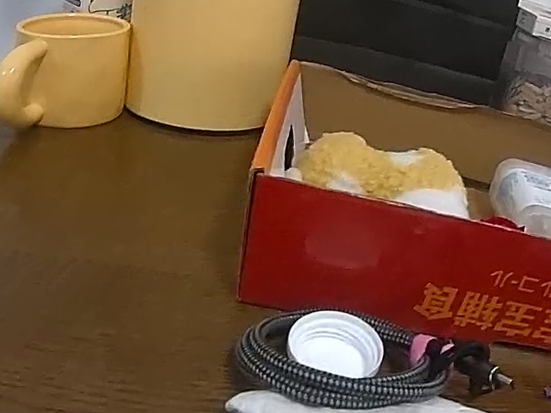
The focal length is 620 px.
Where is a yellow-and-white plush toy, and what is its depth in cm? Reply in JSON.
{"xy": [342, 162], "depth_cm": 35.4}
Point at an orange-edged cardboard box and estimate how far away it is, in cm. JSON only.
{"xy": [425, 271], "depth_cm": 28.7}
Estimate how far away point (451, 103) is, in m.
0.462
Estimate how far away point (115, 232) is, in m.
0.343
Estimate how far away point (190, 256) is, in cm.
33.6
